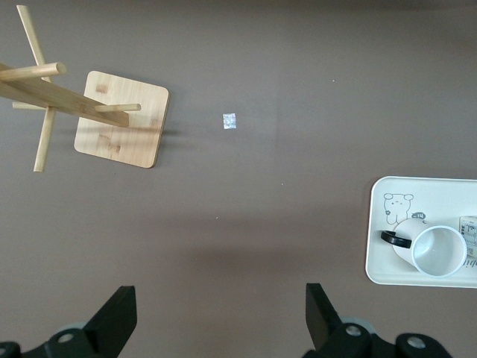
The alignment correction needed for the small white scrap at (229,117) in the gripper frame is 1.3 centimeters to the left and 15.3 centimeters up.
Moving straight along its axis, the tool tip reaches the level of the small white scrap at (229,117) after 41.9 centimeters.
